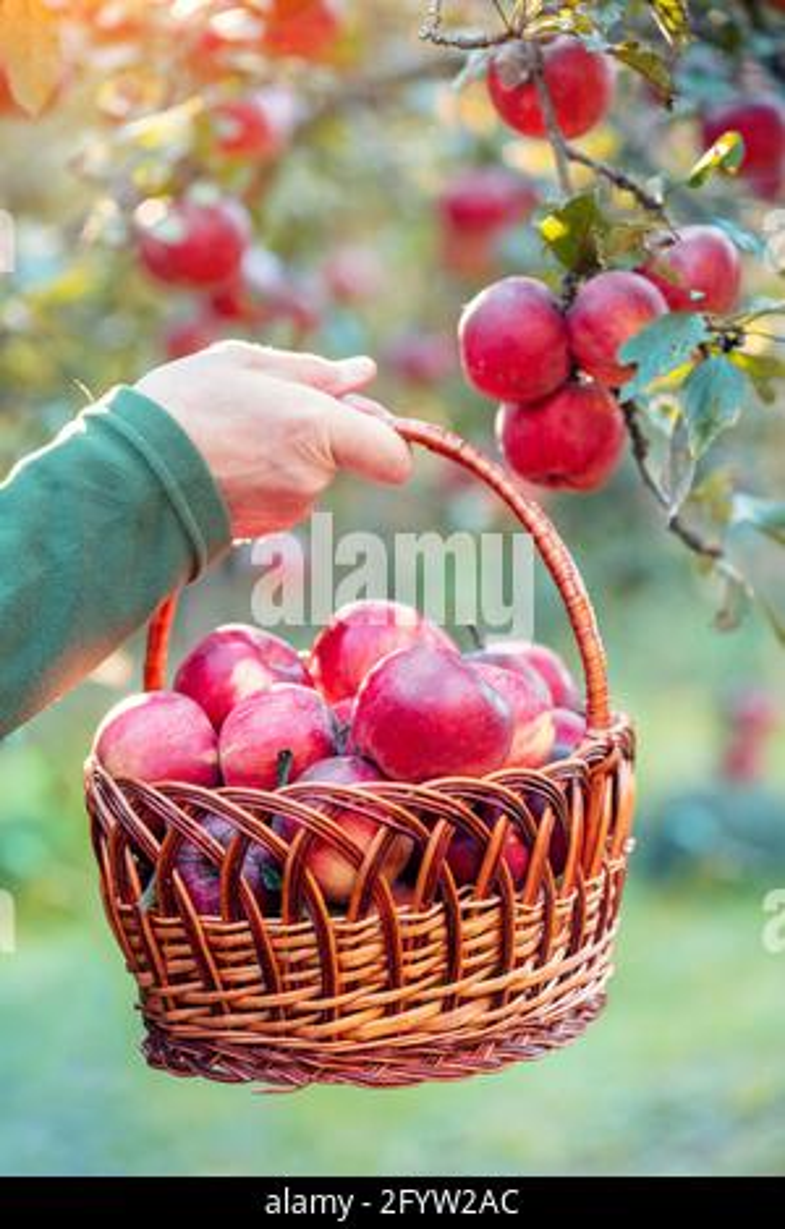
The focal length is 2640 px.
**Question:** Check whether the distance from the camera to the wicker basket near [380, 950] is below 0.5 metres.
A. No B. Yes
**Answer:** A

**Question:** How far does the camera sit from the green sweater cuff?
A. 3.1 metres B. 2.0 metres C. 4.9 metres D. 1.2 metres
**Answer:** D

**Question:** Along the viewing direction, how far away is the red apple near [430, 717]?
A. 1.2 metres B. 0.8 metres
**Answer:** A

